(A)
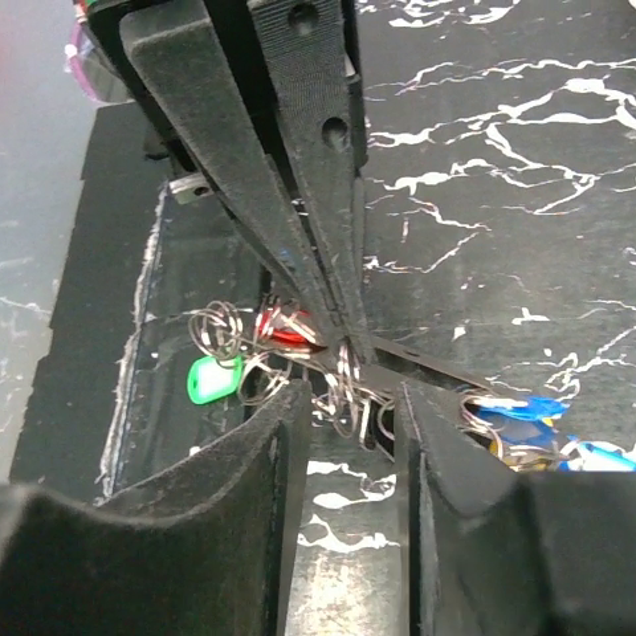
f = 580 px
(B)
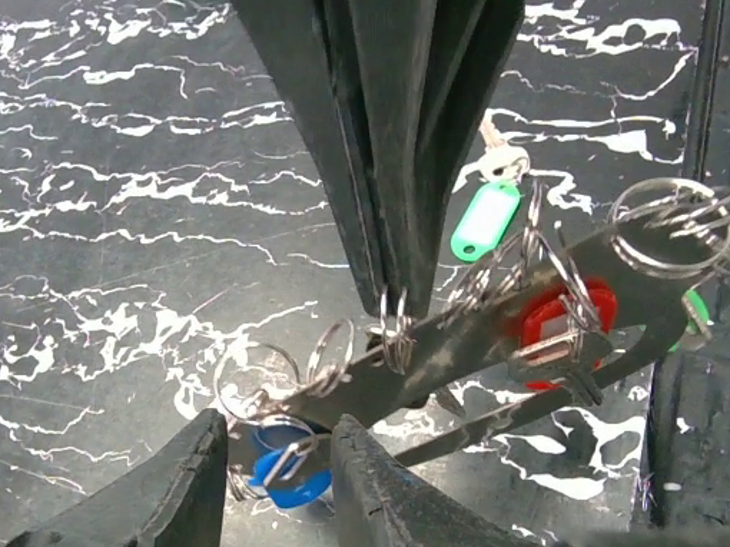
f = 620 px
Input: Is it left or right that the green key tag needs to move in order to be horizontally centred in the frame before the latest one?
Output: right
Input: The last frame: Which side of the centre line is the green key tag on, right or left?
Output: right
